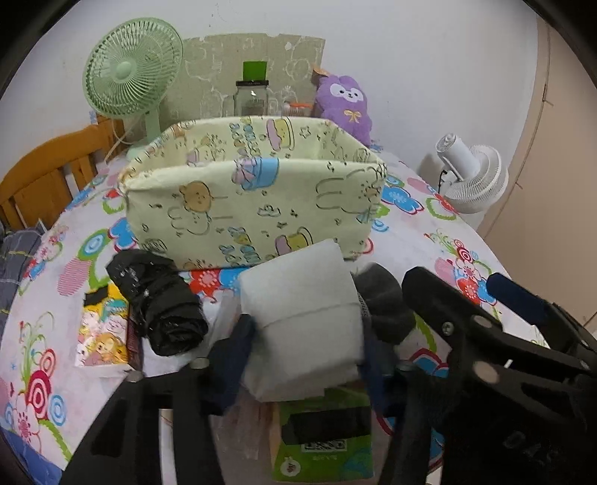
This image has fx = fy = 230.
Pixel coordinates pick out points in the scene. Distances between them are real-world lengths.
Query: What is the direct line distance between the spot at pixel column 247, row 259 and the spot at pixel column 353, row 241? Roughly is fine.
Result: Approximately 92 millimetres.
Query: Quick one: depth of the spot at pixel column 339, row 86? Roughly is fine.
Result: Approximately 450 millimetres.
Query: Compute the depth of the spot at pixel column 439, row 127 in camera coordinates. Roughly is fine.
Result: Approximately 632 millimetres.
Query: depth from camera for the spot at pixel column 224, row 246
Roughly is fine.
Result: Approximately 172 millimetres.
